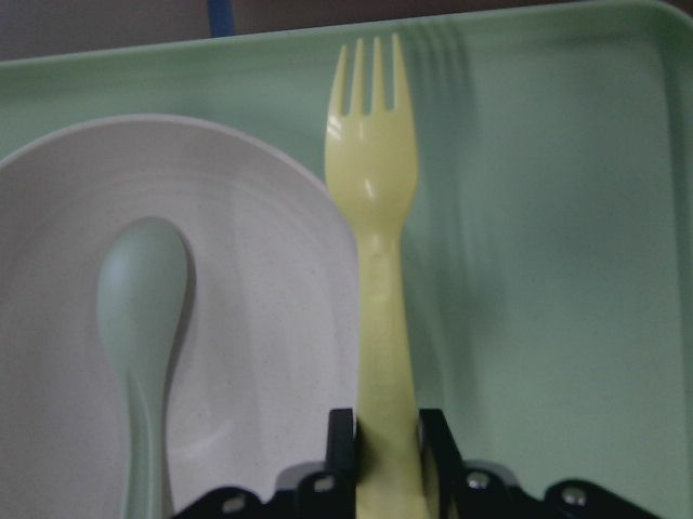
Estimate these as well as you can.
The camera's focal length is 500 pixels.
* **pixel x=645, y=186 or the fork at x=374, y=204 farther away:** Pixel x=645, y=186.
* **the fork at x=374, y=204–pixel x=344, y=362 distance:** 7.6 cm.
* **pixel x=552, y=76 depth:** 20.2 cm.
